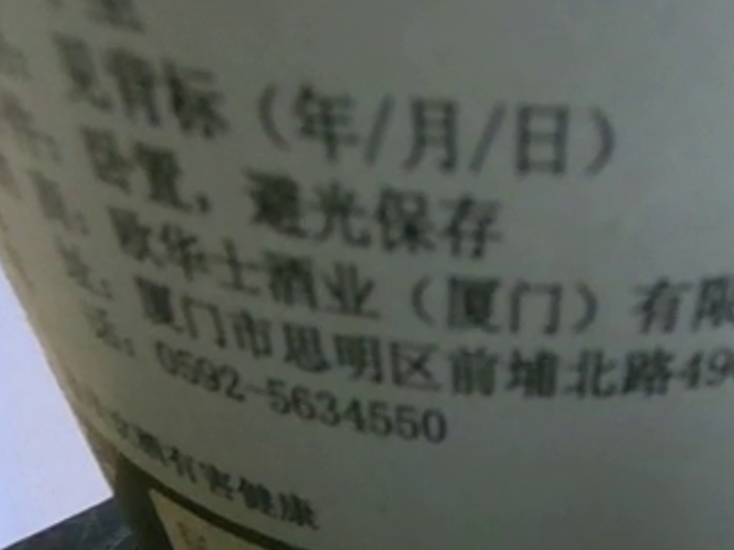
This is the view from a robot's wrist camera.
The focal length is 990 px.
### Looking at this photo, what's the depth of the paper label located at (x=465, y=164), in millimetres? Number only.
43

### Looking at this photo, what's the depth of the point at (x=173, y=530), in millimetres? Number only.
71

### Looking at this photo, what's the depth of the point at (x=150, y=474), in millimetres? Number only.
67

### Looking at this photo, what's the depth of the point at (x=229, y=533), in millimetres? Number only.
67

### Looking at this photo, what's the depth of the point at (x=581, y=179), in millimetres? Number only.
43

